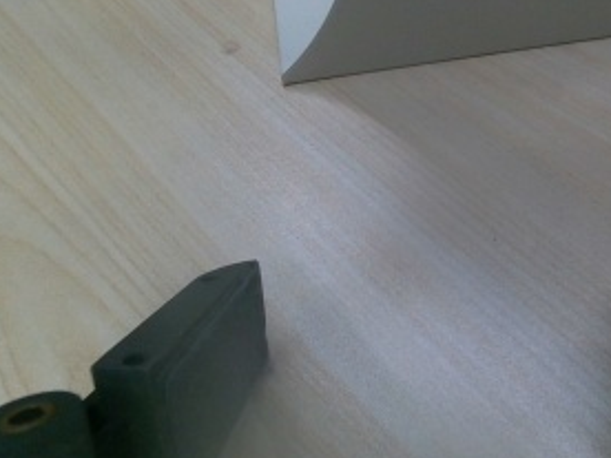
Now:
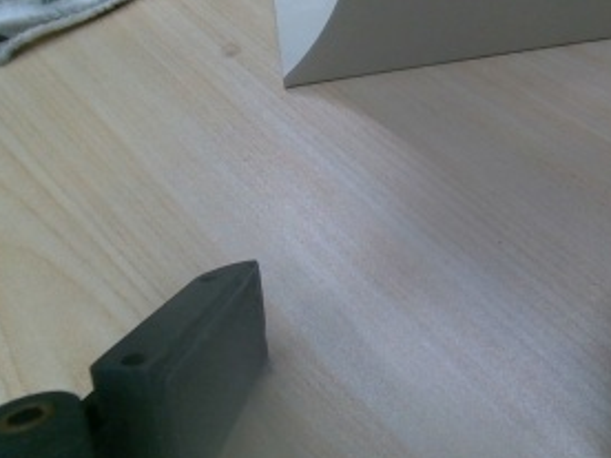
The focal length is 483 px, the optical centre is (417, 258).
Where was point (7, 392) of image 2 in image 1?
[5, 387]
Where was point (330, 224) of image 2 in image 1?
[326, 221]
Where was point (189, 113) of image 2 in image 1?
[187, 110]
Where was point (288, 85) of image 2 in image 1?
[287, 82]
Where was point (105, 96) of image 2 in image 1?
[104, 92]
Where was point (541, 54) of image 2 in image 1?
[538, 53]
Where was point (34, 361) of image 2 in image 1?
[30, 354]
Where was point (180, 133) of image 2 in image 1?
[178, 130]
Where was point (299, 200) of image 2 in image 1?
[296, 196]
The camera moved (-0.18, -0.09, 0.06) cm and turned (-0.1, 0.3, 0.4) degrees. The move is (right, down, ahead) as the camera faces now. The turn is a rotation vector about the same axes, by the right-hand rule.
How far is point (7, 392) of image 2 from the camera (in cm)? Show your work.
Match in image 1: (5, 387)
Lens distortion: small
Without the rotation = (5, 387) rotated by (0.1, -0.3, -0.4) degrees = (2, 390)
Disparity in x = 2 - 7 = -5 px, too small to triangulate
Depth: about 9.9 cm
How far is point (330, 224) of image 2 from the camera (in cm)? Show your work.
Match in image 1: (326, 221)
Lens distortion: small
Without the rotation = (326, 221) rotated by (0.1, -0.3, -0.4) degrees = (323, 221)
Disparity in x = 323 - 330 = -7 px, too small to triangulate
Depth: about 11.9 cm
